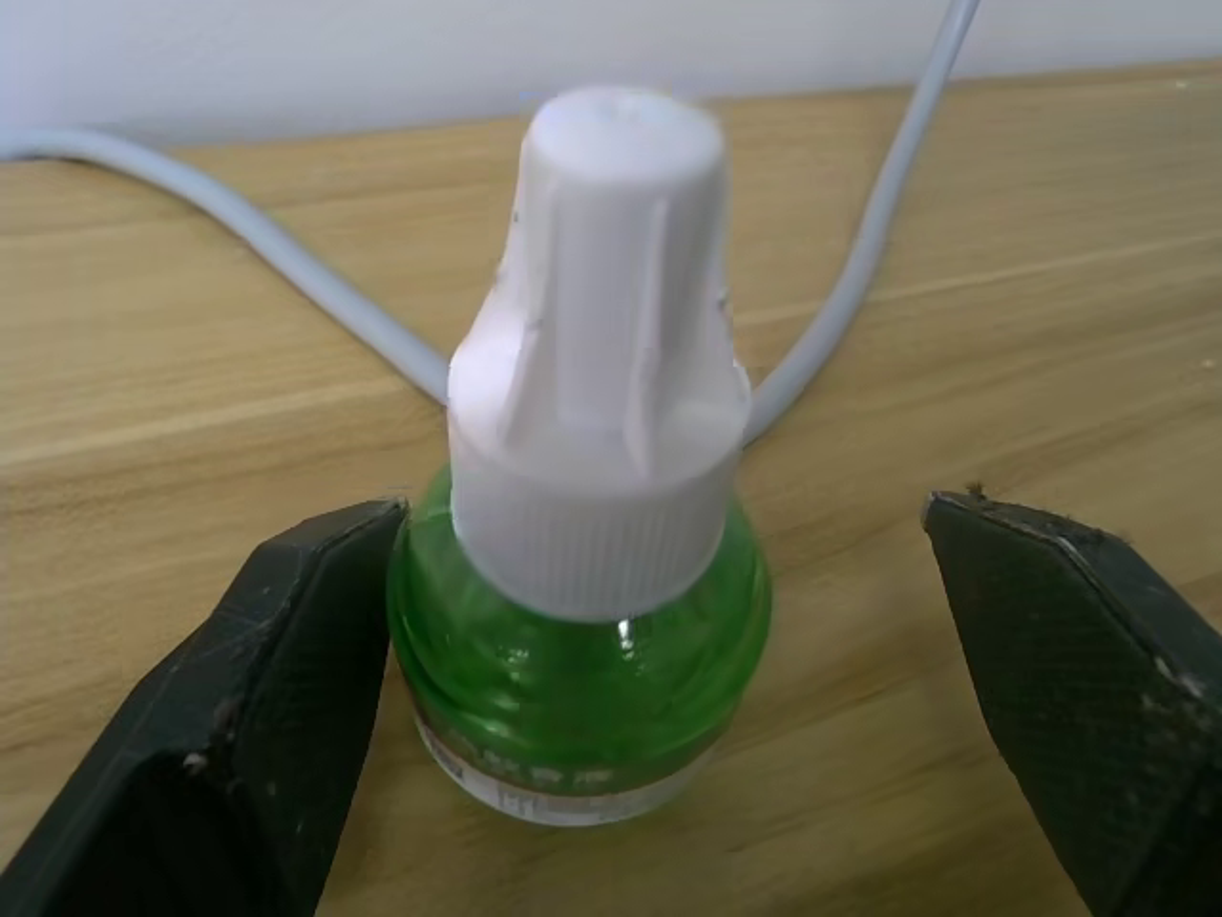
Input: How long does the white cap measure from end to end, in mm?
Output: 47 millimeters.
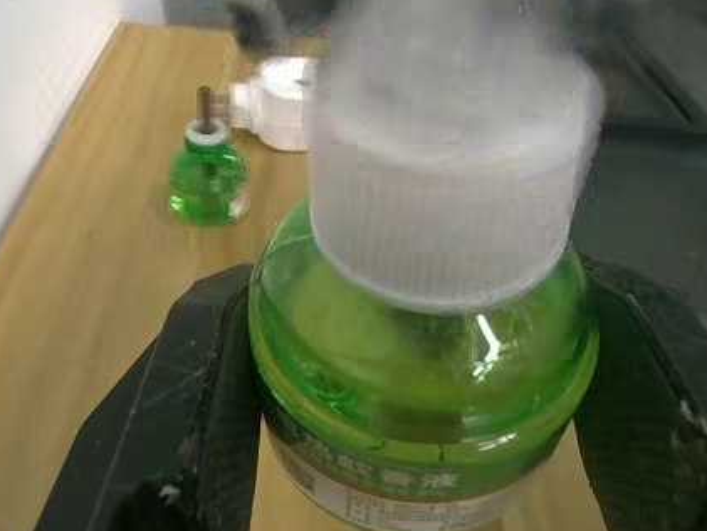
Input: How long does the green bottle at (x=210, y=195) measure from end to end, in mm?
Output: 74 millimeters.
